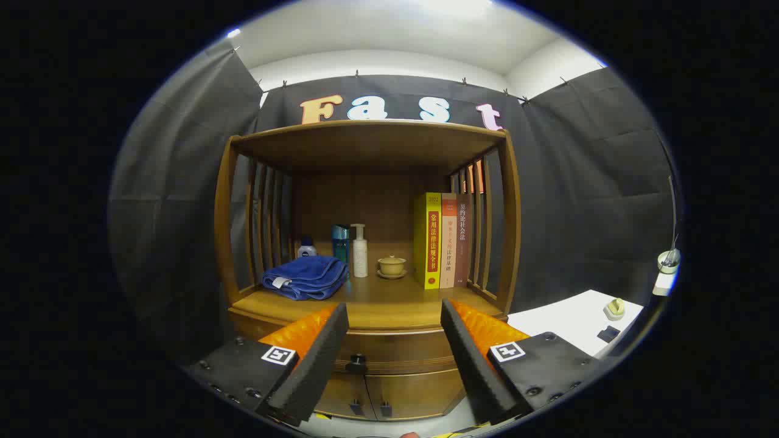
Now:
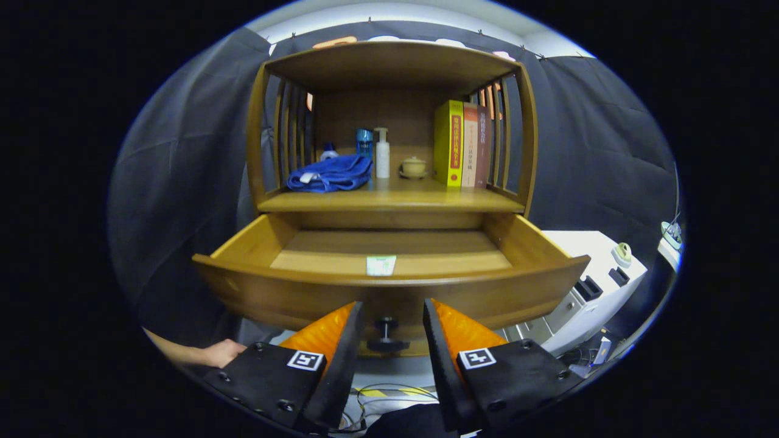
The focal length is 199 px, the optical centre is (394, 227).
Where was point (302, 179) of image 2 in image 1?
[274, 283]
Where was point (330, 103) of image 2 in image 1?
[307, 187]
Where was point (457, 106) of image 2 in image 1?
[435, 199]
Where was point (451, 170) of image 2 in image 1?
[429, 274]
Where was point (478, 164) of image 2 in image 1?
[457, 263]
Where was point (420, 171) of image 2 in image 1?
[398, 271]
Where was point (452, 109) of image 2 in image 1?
[429, 203]
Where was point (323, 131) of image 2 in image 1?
[301, 219]
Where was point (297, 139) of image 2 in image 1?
[272, 229]
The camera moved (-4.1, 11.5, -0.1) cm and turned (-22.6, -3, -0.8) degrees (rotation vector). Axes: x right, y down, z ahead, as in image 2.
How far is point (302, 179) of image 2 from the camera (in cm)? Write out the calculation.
Match in image 1: (274, 283)
Lens distortion: too large to triangulate
Depth ~ 43.6 cm
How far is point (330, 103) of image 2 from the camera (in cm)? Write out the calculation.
Match in image 1: (307, 187)
Lens distortion: too large to triangulate
Depth ~ 58.1 cm
